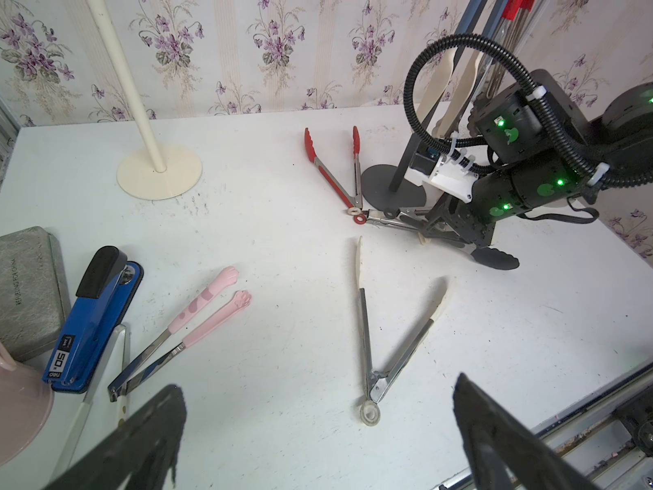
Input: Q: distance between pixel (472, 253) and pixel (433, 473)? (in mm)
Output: They're about 312 mm apart.
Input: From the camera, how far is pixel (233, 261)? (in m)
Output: That's 0.416 m.
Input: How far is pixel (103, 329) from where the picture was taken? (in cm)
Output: I'd estimate 32.5 cm.
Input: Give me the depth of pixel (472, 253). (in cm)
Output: 48.2 cm.
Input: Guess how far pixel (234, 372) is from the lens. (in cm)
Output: I'd say 33.5 cm.
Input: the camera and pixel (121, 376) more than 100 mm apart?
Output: yes
